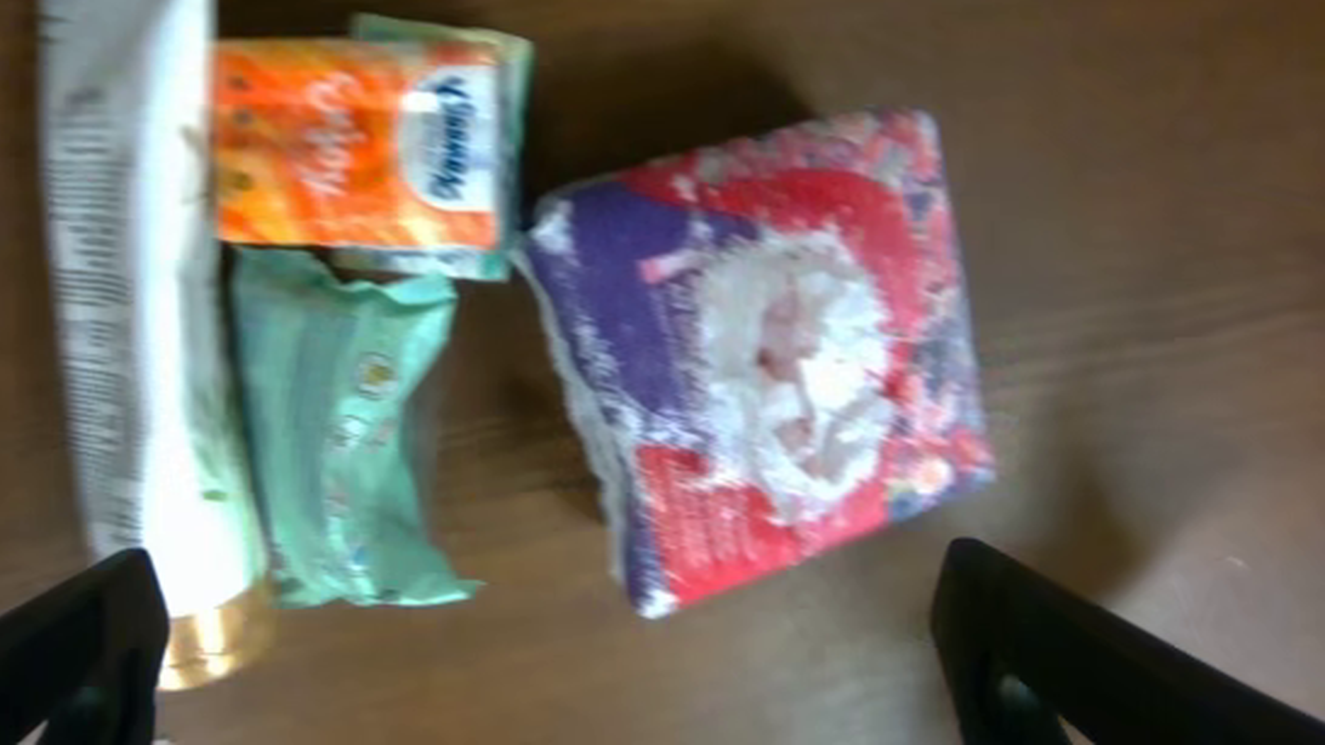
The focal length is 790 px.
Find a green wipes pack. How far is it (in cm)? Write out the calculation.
Pixel: (340, 340)
Endpoints: (342, 282), (363, 602)
Size in the image = sqrt((363 - 342)**2 + (602 - 282)**2) = 321 px
Real size ~ 9.1 cm
Depth = focal length * real size / size in the image = 790 * 9.1 / 321 = 22.4 cm
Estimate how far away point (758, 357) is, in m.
0.222
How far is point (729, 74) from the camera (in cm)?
27.1
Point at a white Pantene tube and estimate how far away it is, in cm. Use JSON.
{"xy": [168, 503], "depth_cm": 21.8}
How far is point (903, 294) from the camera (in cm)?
23.2
